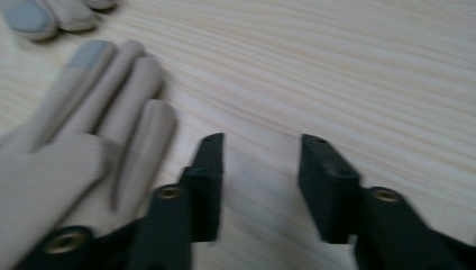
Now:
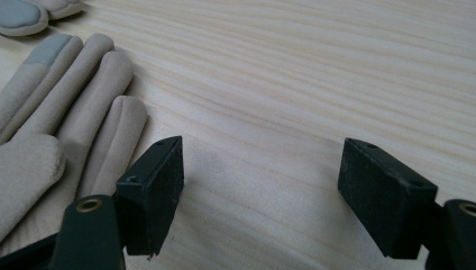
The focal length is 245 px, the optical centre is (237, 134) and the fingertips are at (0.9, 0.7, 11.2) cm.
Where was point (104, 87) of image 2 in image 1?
[137, 91]
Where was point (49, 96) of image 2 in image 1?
[91, 98]
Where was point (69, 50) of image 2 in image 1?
[104, 54]
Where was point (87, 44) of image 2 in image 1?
[122, 50]
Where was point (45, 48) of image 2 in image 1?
[84, 53]
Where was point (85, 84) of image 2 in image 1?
[119, 88]
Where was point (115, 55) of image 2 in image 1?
[146, 61]
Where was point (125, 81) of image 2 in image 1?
[155, 86]
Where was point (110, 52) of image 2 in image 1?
[141, 57]
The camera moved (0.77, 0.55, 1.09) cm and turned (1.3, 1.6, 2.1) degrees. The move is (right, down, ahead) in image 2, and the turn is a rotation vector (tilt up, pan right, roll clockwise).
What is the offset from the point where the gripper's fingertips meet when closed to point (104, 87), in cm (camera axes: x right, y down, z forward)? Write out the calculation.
In image 1: (137, 91)
Lens distortion: small
Corrected for the turn = (137, 91) rotated by (-1.3, -1.6, -2.1) degrees = (128, 100)
Disparity in x = 128 − 104 = 24 px
Pixels from centre = 128 − 237 = -109 px
Depth = (focal length × move right − pixels from centre × move ahead) / disparity = (245 × 0.77 − (-109) × 1.09) / 24 = (188.65 − (-118.81)) / 24 = 307.46 / 24 = 12.8 cm
Right of the camera = (x − centre x) × depth / focal length = (104 − 237) × 12.8 / 245 = -6.9 cm
Down from the camera = (y − centre y) × depth / focal length = (87 − 134) × 12.8 / 245 = -2.5 cm
From the fingertips = (right, down, depth) − fingertips = (-6.9, -2.5, 12.8) − (0.9, 0.7, 11.2) = (-7.8, -3.2, 1.6) cm
Between the fingers? no
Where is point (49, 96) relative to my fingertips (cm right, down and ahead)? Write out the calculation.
In image 1: (91, 98)
Lens distortion: small
Corrected for the turn = (91, 98) rotated by (-1.3, -1.6, -2.1) degrees = (81, 109)
Disparity in x = 81 − 49 = 32 px
Pixels from centre = 81 − 237 = -156 px
Depth = (focal length × move right − pixels from centre × move ahead) / disparity = (245 × 0.77 − (-156) × 1.09) / 32 = (188.65 − (-170.04)) / 32 = 358.69 / 32 = 11.2 cm
Right of the camera = (x − centre x) × depth / focal length = (49 − 237) × 11.2 / 245 = -8.6 cm
Down from the camera = (y − centre y) × depth / focal length = (96 − 134) × 11.2 / 245 = -1.7 cm
From the fingertips = (right, down, depth) − fingertips = (-8.6, -1.7, 11.2) − (0.9, 0.7, 11.2) = (-9.5, -2.4, 0.0) cm
Between the fingers? no
